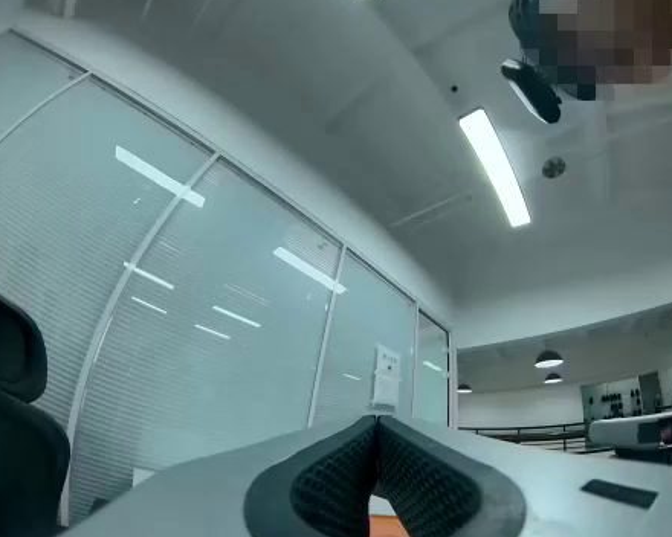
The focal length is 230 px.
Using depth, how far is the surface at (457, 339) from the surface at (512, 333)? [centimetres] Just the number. 84.1
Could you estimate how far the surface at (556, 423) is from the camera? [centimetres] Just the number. 397.0
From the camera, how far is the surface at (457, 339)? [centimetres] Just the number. 310.1
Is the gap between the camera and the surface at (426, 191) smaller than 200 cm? No.
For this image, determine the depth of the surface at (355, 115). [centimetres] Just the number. 230.2
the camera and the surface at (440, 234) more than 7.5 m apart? No.
